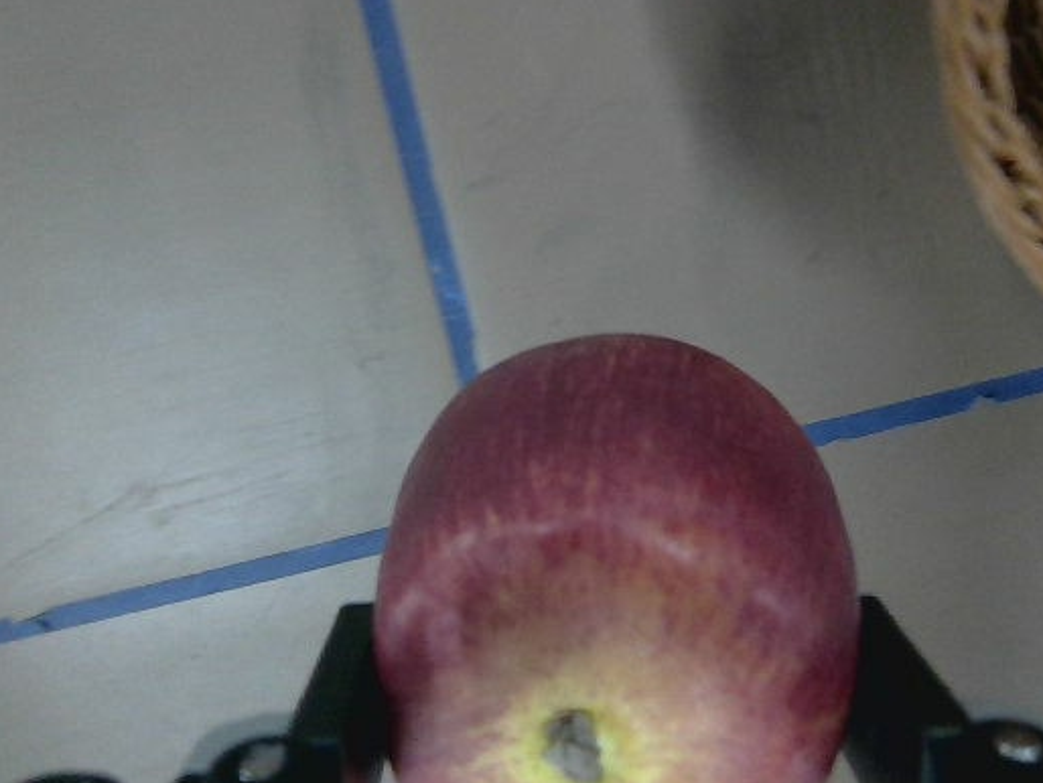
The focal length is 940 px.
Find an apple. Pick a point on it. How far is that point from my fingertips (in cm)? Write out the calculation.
Where the fingertips would meet: pixel (605, 639), depth ≈ 16.0 cm
Apple: pixel (619, 605), depth ≈ 12.1 cm
Ahead = object depth − fingertip depth = 12.1 − 16.0 = -3.9 cm
Right of the fingertips ≈ -0.1 cm
Down from the fingertips ≈ -1.9 cm
Distance = √(ahead² + right² + down²) = √((-3.9)² + (-0.1)² + (-1.9)²) = 4.3 cm
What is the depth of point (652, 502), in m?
0.123
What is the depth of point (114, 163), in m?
0.302
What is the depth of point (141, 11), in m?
0.289
